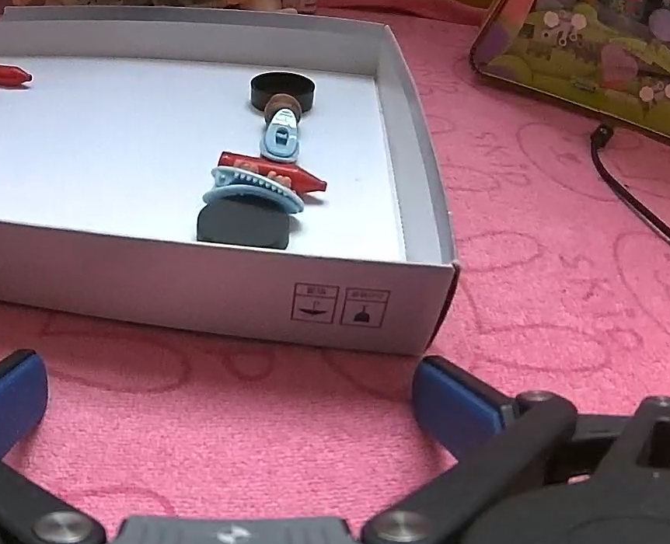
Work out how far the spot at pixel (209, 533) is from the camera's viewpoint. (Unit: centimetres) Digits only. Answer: 5.7
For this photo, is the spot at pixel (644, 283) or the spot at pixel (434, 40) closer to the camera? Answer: spot at pixel (644, 283)
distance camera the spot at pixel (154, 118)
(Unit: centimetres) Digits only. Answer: 27.1
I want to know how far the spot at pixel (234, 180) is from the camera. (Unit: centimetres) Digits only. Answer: 21.4
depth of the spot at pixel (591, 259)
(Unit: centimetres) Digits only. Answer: 22.9
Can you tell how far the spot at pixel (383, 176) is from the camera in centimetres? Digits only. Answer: 25.2
